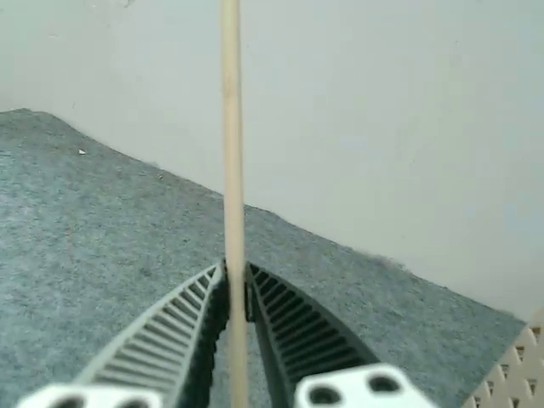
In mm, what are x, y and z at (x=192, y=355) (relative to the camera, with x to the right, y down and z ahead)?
(-16, 34, 86)

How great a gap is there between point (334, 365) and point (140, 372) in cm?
4.1

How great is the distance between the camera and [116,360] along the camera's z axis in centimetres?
8.4

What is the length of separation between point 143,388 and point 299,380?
31 mm

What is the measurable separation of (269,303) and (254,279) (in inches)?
0.55

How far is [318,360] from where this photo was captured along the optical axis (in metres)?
0.084

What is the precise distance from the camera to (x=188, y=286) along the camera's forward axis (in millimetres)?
112

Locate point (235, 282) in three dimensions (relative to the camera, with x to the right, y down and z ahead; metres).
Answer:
(-0.010, 0.027, 0.128)

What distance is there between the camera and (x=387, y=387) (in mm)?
74

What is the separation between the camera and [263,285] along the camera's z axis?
4.51 inches

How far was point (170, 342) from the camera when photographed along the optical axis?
9.0cm

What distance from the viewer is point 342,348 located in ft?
0.284

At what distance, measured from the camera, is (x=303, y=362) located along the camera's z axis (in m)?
0.084

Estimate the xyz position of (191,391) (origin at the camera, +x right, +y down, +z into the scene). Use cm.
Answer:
(-1.6, 4.0, 8.2)

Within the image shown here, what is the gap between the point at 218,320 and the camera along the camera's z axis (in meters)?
0.113

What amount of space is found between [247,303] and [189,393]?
4.3 centimetres
